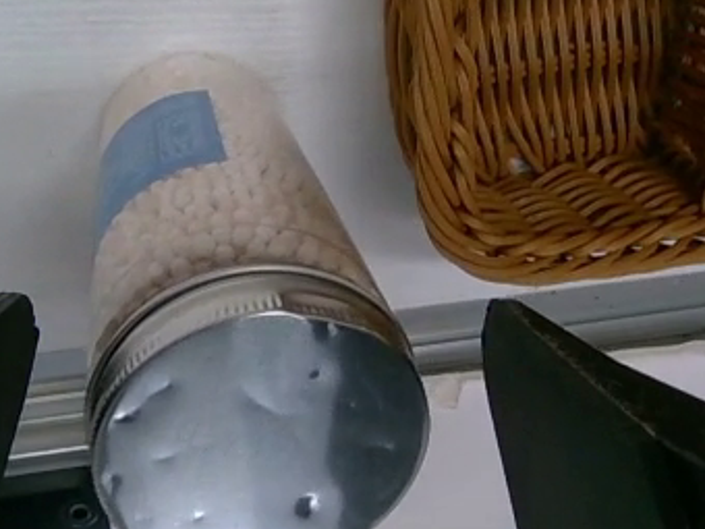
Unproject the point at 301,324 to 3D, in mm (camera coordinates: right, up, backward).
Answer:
(-8, -9, -126)

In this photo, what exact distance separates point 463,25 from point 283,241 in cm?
9.2

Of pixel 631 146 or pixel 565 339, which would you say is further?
pixel 631 146

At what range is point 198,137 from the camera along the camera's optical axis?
0.603ft

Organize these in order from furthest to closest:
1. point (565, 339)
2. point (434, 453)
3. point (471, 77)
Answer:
1. point (434, 453)
2. point (471, 77)
3. point (565, 339)

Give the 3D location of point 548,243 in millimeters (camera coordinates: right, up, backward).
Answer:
(56, 6, -239)

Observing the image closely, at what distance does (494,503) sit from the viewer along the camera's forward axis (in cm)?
37.0

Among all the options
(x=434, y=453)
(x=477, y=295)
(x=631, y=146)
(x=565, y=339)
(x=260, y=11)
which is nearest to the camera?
(x=565, y=339)

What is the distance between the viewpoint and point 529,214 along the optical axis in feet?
0.836

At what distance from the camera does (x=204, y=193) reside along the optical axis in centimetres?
15.8

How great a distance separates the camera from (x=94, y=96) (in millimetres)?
245

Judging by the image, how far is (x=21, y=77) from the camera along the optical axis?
0.236 metres

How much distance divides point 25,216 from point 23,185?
1.1cm

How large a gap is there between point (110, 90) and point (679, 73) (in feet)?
0.608

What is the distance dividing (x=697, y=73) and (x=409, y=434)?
0.600ft

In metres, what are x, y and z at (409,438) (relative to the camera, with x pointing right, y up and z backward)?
(0.009, -0.029, -0.141)

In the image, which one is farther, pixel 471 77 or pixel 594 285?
pixel 594 285

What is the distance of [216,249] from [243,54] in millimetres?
129

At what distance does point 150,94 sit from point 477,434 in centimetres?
20.4

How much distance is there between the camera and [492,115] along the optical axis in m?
0.275

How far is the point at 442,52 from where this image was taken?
20.3 cm

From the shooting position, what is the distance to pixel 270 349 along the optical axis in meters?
0.127

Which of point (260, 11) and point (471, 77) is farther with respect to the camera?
point (260, 11)
